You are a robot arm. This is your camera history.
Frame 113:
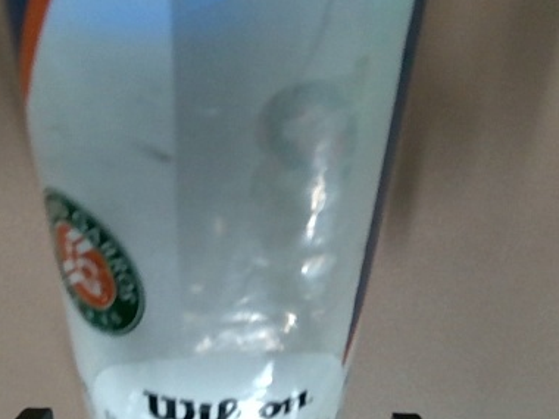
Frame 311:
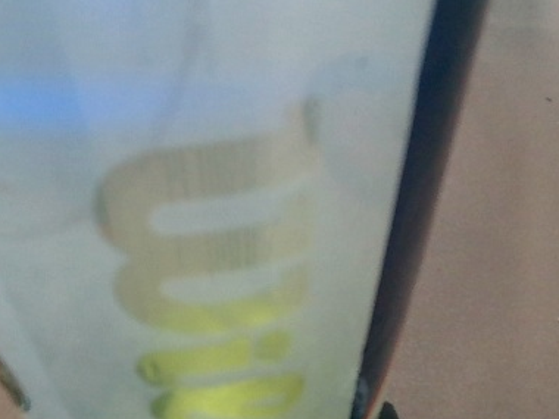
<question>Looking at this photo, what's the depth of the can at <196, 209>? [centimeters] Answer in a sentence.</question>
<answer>It's roughly 6.7 cm from the lens.</answer>
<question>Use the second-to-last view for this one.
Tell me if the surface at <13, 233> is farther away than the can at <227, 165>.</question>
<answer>yes</answer>
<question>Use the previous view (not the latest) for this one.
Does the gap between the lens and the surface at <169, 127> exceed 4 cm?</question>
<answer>yes</answer>
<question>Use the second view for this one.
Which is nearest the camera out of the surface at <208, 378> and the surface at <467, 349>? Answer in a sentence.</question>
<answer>The surface at <208, 378> is closer to the camera.</answer>
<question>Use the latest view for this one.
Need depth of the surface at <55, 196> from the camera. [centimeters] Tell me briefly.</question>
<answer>About 6.4 cm from the camera.</answer>
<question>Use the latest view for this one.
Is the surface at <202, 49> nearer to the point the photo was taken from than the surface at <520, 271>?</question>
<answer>yes</answer>
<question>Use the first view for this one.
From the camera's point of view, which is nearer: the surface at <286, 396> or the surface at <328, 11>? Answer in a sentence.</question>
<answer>The surface at <328, 11> is in front.</answer>
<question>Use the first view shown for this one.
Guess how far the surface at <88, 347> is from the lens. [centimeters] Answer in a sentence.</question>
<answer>It's about 11.6 cm away.</answer>
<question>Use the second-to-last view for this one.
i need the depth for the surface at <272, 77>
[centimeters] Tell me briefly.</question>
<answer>Estimated at 7.7 cm.</answer>
